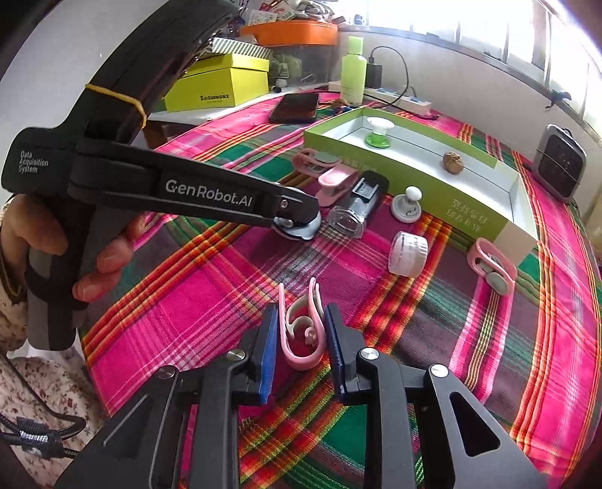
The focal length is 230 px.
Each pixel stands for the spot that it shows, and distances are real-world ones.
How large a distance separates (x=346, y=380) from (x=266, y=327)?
4.1 cm

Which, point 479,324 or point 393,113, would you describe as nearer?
point 479,324

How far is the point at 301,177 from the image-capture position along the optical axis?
0.712ft

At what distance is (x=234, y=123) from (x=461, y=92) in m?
0.591

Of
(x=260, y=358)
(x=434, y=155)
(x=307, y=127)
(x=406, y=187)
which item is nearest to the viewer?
(x=260, y=358)

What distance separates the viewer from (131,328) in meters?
0.120

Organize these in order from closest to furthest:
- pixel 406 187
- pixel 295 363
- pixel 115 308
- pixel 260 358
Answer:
pixel 260 358 < pixel 295 363 < pixel 115 308 < pixel 406 187

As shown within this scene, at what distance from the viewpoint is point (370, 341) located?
11.7cm

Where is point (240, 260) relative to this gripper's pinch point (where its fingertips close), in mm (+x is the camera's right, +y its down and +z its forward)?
(-41, -31, 26)

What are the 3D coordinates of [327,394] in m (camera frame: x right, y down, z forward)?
(0.014, 0.071, 0.100)

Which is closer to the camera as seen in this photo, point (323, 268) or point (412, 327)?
point (412, 327)

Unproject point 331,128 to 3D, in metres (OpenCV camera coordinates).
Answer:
(0.038, -0.145, 0.241)

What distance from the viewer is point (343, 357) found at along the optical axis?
0.247ft

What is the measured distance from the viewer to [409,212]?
163mm

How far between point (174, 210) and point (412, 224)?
0.555 ft

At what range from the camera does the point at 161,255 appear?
0.161 meters

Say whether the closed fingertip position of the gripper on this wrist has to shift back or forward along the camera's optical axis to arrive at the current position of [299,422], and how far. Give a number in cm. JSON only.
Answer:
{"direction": "back", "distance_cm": 3.9}

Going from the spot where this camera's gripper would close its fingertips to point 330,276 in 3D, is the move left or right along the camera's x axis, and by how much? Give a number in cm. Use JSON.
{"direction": "right", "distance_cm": 1.9}

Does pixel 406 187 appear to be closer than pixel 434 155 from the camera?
Yes

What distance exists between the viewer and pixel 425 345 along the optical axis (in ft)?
0.366

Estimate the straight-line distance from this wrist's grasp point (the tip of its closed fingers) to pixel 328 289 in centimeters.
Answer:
2.4

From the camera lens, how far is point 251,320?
128 millimetres

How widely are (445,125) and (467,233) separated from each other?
355 mm

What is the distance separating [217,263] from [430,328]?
0.146m

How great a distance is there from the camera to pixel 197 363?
110 mm

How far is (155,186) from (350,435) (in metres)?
0.133

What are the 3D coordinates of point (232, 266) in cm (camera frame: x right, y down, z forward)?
(-4.5, 1.0, 15.2)
